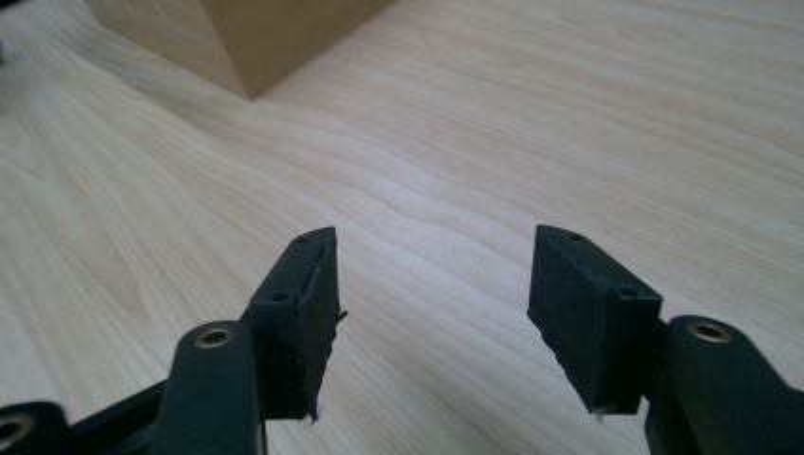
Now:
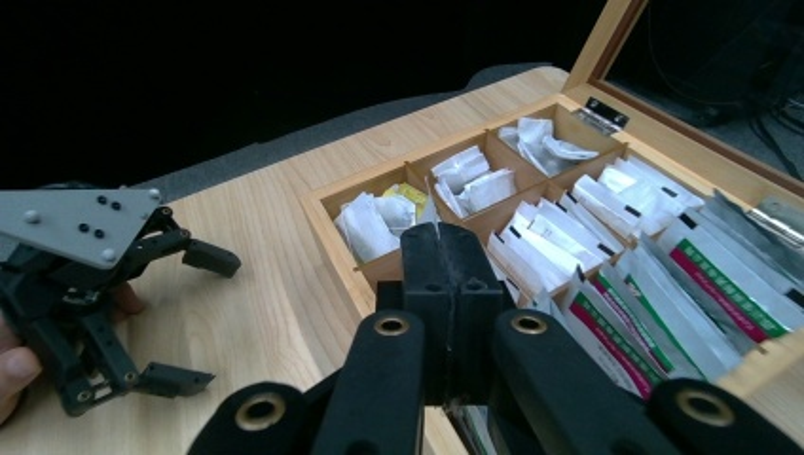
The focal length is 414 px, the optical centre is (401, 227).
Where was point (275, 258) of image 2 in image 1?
[55, 38]
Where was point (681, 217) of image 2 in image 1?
out of view
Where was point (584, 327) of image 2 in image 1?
out of view
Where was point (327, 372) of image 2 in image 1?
[115, 70]
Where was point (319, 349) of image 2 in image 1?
[106, 63]
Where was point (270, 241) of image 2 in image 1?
[47, 31]
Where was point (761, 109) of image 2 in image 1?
out of view
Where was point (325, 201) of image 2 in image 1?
out of view
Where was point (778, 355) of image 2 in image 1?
out of view
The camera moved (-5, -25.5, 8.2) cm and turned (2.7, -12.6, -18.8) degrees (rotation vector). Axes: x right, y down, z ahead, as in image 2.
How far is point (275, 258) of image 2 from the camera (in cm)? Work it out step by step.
Match in image 1: (55, 38)
Lens distortion: small
Without the rotation = (55, 38) rotated by (-2.7, 12.6, 18.8) degrees = (253, 9)
Shift in y = 9 − 258 = -249 px
Pixels from centre = 9 − 227 = -218 px
Depth = (focal length × move down − pixels from centre × move ahead) / shift = (414 × (-25.5) − (-218) × 8.2) / (-249) = (-10557 − (-1787.6)) / (-249) = -8769.4 / (-249) = 35.2 cm
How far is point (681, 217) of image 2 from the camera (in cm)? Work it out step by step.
Match in image 1: out of view, so can't triangulate
Estimated depth ≈ 22.2 cm
